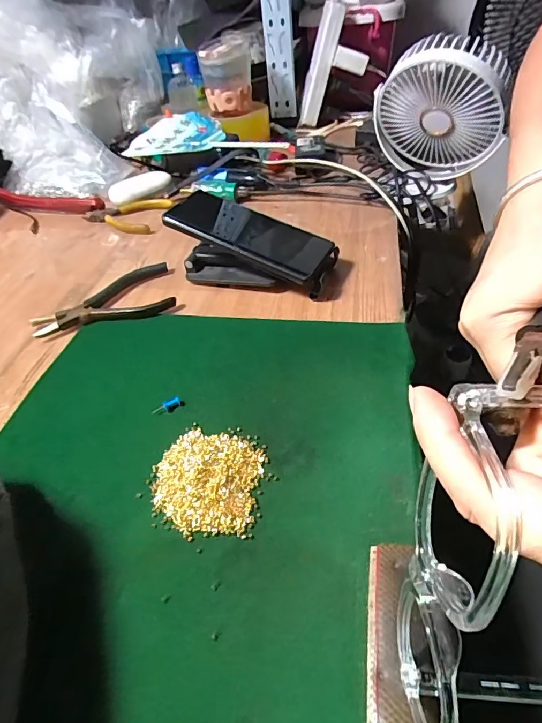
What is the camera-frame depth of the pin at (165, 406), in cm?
32.8
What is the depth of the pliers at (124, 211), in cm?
57.8
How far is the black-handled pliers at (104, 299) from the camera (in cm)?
43.0
